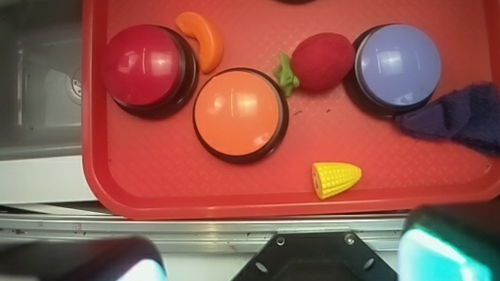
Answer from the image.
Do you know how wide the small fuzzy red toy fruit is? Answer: My estimate is 5.3cm.
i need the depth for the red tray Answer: About 28.2cm.
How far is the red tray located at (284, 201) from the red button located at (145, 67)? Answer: Around 16.7cm.
